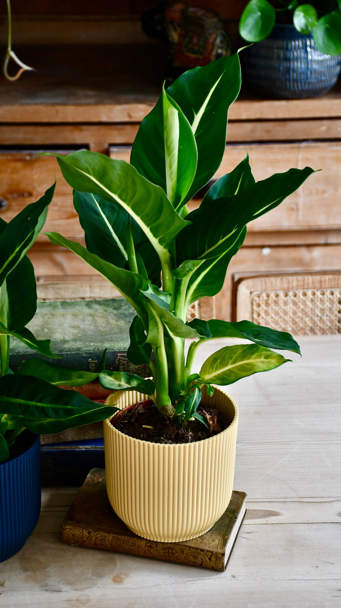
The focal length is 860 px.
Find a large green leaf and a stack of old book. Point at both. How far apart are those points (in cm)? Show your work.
Large green leaf: at (202, 118), depth ≈ 86.4 cm
Stack of old book: at (79, 352), depth ≈ 107.1 cm
Gap in the image plane ≈ 28.6 cm
Depth gap = 107.1 − 86.4 = 20.7 cm
Distance = √(gap in the image plane² + depth gap²) = √(28.6² + 20.7²) = 35.3 cm
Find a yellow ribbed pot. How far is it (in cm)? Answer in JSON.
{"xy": [170, 476], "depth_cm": 89.1}
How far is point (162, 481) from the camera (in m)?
0.892
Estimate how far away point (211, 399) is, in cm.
100.4
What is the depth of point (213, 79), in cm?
84.6
